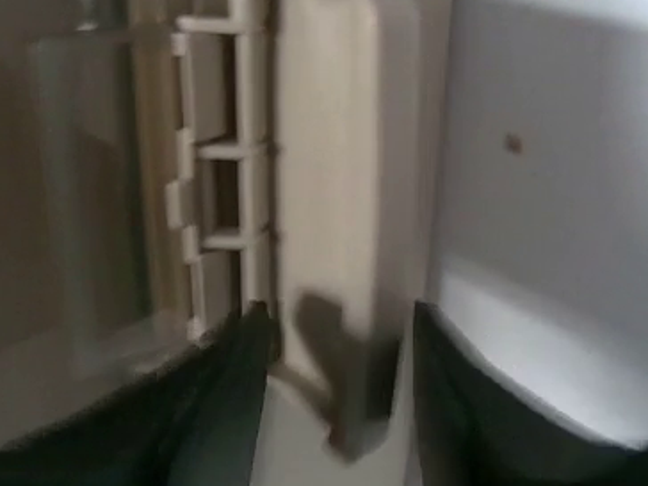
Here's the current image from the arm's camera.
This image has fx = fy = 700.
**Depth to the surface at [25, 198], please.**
It's about 5 inches away.

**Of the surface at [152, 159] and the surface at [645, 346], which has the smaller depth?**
The surface at [152, 159] is closer.

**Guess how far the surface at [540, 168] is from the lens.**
Maybe 8 inches.

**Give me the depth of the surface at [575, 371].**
Around 8 inches.

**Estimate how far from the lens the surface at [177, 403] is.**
4 inches from the camera.

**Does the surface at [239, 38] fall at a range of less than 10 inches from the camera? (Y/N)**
Y

